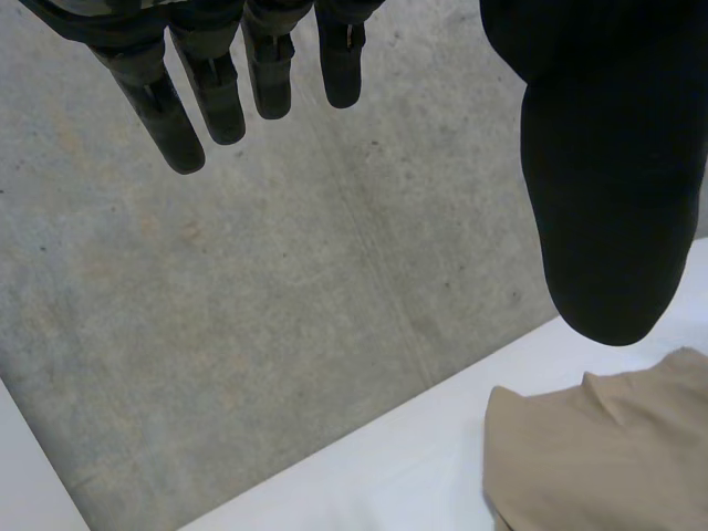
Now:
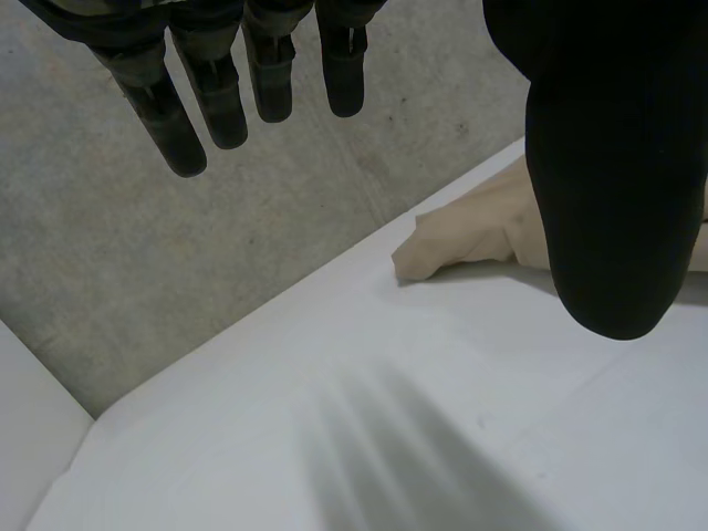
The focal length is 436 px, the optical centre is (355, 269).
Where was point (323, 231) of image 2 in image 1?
[371, 389]
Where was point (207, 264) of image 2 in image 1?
[254, 414]
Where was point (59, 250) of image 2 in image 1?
[116, 390]
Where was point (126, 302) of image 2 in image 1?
[170, 446]
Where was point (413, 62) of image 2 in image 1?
[473, 234]
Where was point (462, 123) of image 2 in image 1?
[516, 292]
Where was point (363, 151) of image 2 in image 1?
[418, 313]
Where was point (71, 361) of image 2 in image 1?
[104, 503]
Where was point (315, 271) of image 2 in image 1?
[359, 428]
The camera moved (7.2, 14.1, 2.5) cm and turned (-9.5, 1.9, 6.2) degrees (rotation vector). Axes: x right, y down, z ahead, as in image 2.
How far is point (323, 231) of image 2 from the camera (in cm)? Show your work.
In image 1: (371, 389)
Lens distortion: small
Without the rotation = (371, 389) rotated by (9.5, -1.9, -6.2) degrees = (365, 312)
Parallax in y = 312 − 231 = 81 px
Pixels from centre = 312 − 269 = 43 px
Depth = (focal length × move down − pixels from centre × move ahead) / parallax = (436 × 14.1 − 43 × 2.5) / 81 = (6147.6 − 107.5) / 81 = 6040.1 / 81 = 74.6 cm
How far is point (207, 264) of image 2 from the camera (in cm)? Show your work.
In image 1: (254, 414)
Lens distortion: small
Without the rotation = (254, 414) rotated by (9.5, -1.9, -6.2) degrees = (255, 348)
Parallax in y = 348 − 264 = 84 px
Pixels from centre = 348 − 269 = 79 px
Depth = (focal length × move down − pixels from centre × move ahead) / parallax = (436 × 14.1 − 79 × 2.5) / 84 = (6147.6 − 197.5) / 84 = 5950.1 / 84 = 70.8 cm
